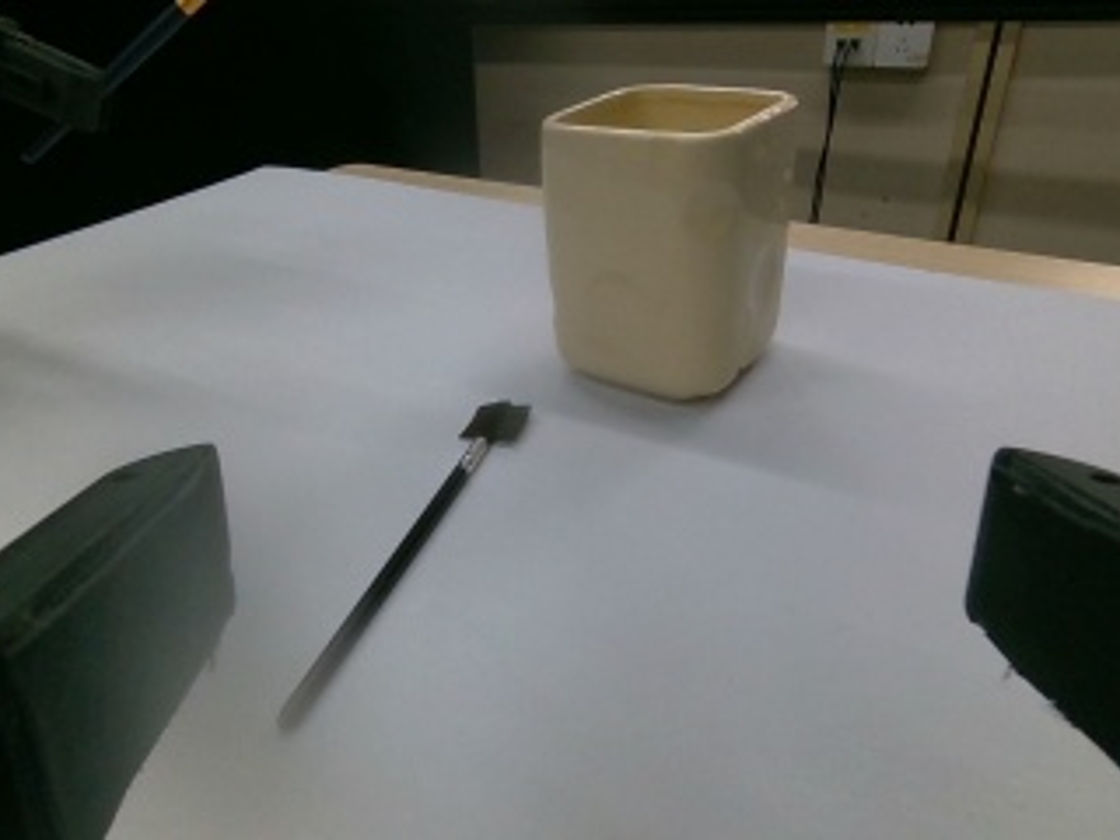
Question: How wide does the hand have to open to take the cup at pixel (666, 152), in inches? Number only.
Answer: 3.9

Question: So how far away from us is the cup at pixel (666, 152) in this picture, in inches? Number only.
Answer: 10.2

